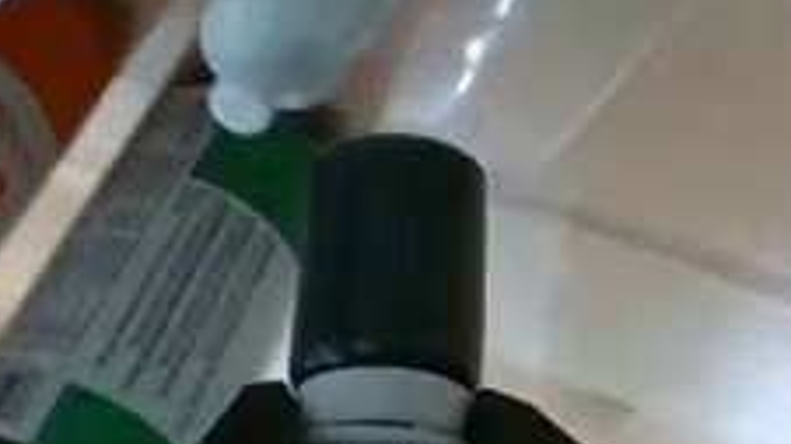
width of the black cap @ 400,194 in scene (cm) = 1.7
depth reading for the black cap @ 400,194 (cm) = 10.6
